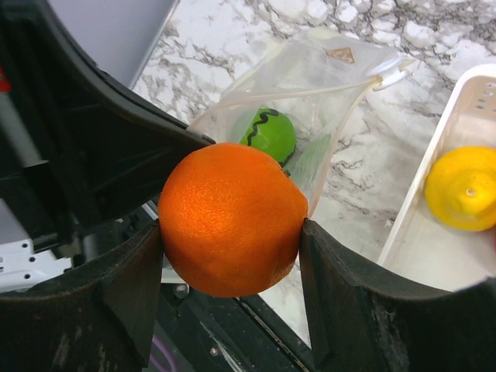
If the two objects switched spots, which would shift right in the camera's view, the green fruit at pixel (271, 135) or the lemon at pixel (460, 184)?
The green fruit.
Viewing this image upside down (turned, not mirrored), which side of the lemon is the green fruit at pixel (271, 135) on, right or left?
Right.
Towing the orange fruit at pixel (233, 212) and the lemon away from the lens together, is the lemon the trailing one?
No.
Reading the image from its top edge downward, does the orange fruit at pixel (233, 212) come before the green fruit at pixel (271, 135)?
No.
